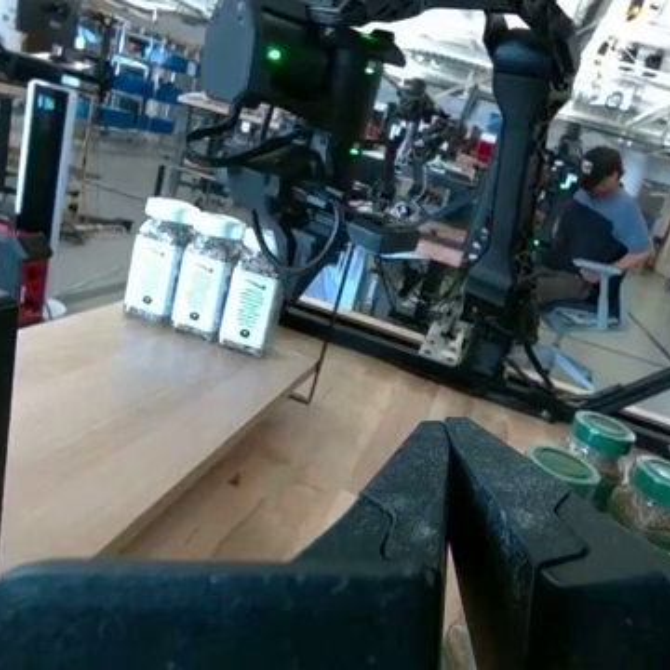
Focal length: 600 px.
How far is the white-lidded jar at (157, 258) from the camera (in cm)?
55.0
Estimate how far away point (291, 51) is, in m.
0.390
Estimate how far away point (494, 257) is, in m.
0.696
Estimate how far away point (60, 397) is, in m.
0.387
